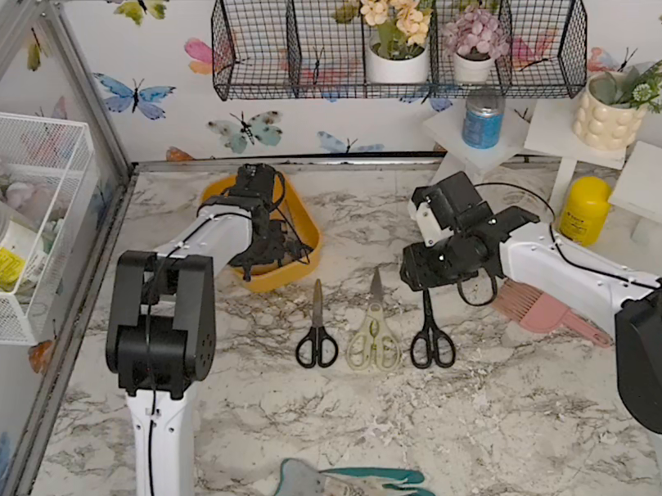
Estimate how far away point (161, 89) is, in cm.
114.2
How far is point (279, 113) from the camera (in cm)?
119.8
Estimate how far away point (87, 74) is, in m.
1.085
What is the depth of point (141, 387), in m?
0.624
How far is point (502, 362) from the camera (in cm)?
96.8
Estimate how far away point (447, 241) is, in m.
0.843
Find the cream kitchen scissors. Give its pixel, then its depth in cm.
(375, 341), 98.3 cm
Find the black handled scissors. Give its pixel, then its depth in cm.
(319, 345), 98.3 cm
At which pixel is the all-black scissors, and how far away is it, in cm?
(429, 346), 98.3 cm
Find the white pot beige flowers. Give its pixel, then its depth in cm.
(398, 8), 82.1 cm
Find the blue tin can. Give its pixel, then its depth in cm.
(484, 112), 98.4 cm
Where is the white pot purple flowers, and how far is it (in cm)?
(476, 38), 89.9 cm
